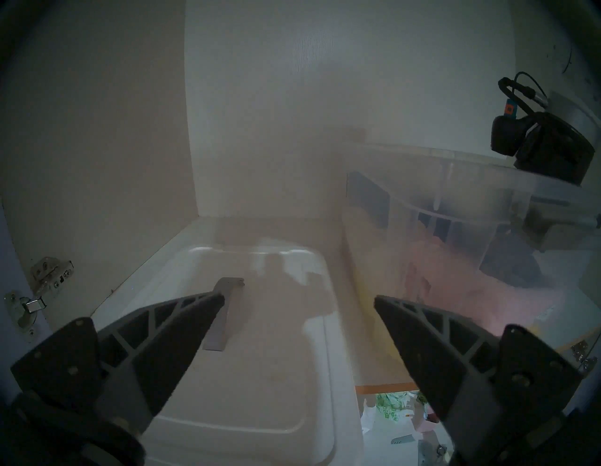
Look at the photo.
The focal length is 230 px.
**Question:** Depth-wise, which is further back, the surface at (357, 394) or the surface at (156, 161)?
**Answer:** The surface at (156, 161)

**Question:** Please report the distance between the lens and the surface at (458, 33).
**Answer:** ~47.9 cm

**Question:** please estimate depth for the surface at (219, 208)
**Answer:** ~67.5 cm

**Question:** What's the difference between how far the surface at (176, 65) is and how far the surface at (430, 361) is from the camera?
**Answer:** ~41.2 cm

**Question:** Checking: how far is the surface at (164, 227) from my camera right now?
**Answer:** ~49.8 cm

